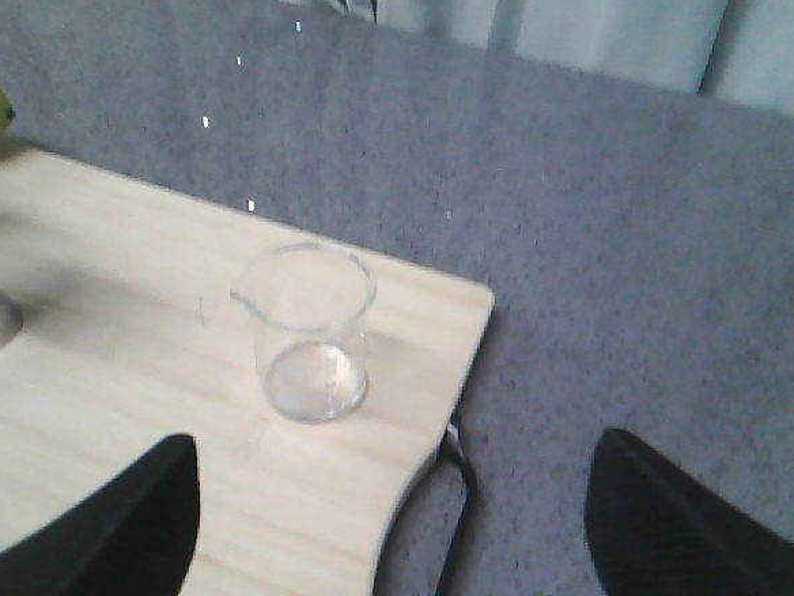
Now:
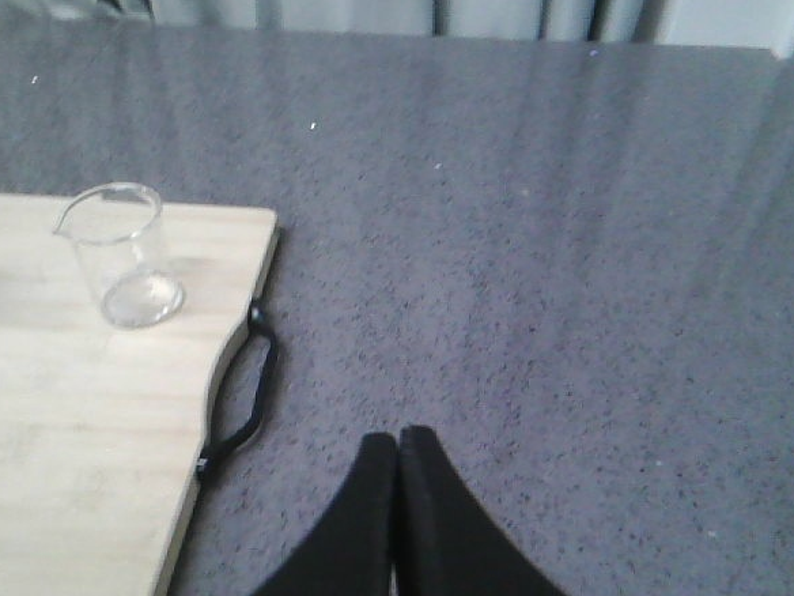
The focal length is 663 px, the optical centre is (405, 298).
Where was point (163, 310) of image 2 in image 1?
[340, 406]
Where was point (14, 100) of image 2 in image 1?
[216, 80]
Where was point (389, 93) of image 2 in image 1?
[639, 155]
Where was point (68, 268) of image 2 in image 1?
[235, 310]
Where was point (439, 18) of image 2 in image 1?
[709, 74]
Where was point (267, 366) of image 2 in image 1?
[460, 527]
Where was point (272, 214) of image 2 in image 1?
[490, 294]
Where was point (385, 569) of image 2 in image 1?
on the gripper
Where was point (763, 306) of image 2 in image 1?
out of view
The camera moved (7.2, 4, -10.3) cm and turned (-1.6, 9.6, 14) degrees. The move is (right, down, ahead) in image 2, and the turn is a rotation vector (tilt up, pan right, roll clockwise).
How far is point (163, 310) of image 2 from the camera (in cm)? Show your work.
Match in image 1: (340, 406)
Lens distortion: small
Without the rotation = (340, 406) rotated by (1.6, -9.6, -14) degrees = (253, 416)
Disparity in y = 416 − 310 = 106 px
Pixels from centre = 416 − 298 = 118 px
Depth = (focal length × move down − pixels from centre × move ahead) / disparity = (663 × 4 − 118 × (-10.3)) / 106 = (2652 − (-1215.4)) / 106 = 3867.4 / 106 = 36.5 cm
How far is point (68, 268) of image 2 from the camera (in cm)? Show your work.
Match in image 1: (235, 310)
Lens distortion: small
Without the rotation = (235, 310) rotated by (1.6, -9.6, -14) degrees = (118, 349)
Disparity in y = 349 − 268 = 81 px
Pixels from centre = 349 − 298 = 51 px
Depth = (focal length × move down − pixels from centre × move ahead) / disparity = (663 × 4 − 51 × (-10.3)) / 81 = (2652 − (-525.3)) / 81 = 3177.3 / 81 = 39.2 cm
